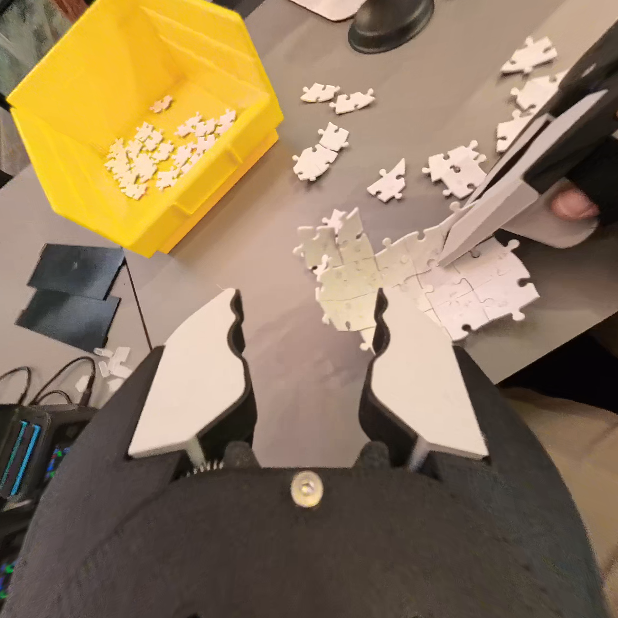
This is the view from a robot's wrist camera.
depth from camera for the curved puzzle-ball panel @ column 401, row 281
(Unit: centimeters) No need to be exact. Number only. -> 19
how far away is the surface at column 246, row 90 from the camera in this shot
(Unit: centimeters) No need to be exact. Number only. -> 27
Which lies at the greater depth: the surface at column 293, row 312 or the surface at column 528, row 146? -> surface at column 293, row 312
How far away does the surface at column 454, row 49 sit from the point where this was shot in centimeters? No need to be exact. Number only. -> 25
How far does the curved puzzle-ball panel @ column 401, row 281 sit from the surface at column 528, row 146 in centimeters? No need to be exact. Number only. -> 10
